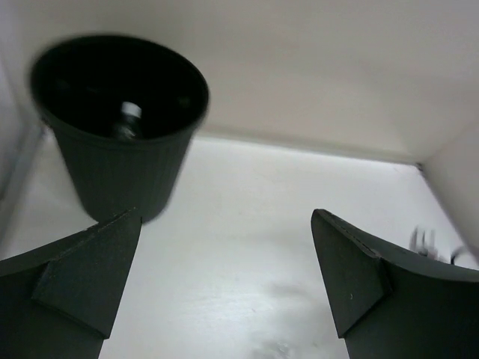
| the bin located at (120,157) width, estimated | 21.7 centimeters |
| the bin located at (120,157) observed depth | 36.5 centimeters |
